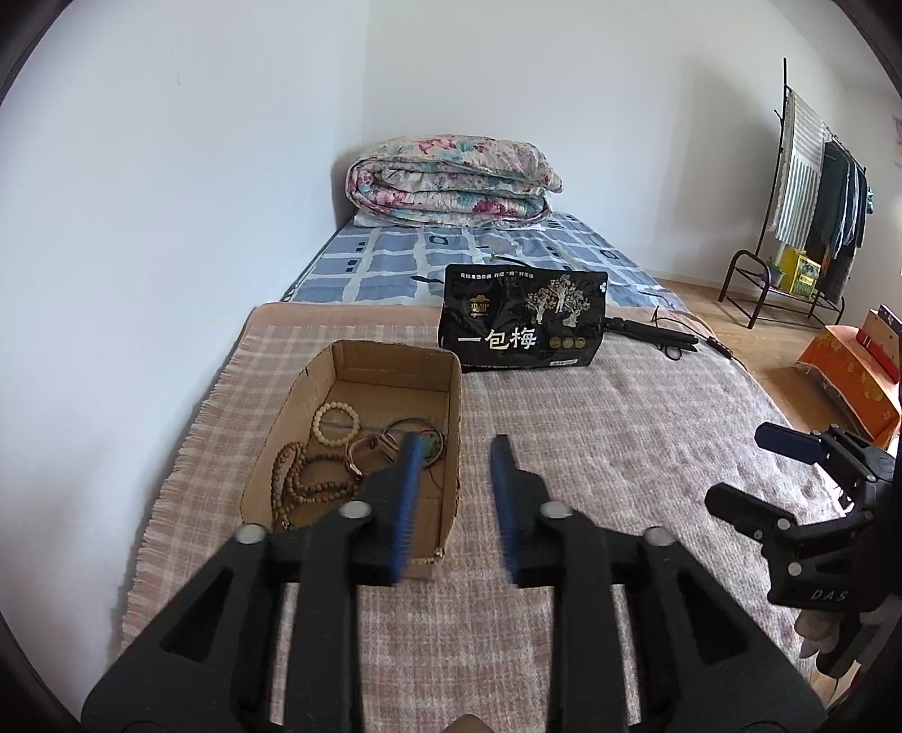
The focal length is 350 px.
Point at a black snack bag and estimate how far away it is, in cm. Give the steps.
Position in the image: (522, 319)
Endpoints: (521, 262), (525, 369)
Apparent size = √((525 − 521)² + (369 − 262)²) = 107 px
True size ≈ 14.9 cm
Depth = focal length × true size ÷ apparent size = 350 × 14.9 ÷ 107 = 48.7 cm
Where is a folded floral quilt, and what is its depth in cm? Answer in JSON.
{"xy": [451, 184], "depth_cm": 106.6}
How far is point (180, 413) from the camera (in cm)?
34.3
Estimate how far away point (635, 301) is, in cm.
75.8
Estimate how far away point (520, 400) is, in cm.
44.3
